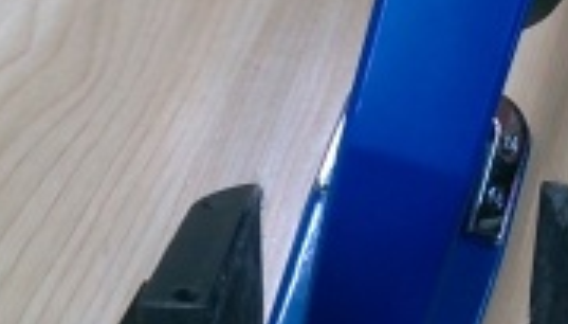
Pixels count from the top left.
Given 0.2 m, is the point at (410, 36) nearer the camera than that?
yep

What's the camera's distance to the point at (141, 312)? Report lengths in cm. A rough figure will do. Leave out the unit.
7

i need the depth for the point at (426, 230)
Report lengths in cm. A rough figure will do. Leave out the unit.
12

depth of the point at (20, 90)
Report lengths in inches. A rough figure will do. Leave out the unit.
9

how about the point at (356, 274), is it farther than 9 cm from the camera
yep

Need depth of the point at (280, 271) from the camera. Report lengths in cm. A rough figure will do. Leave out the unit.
20

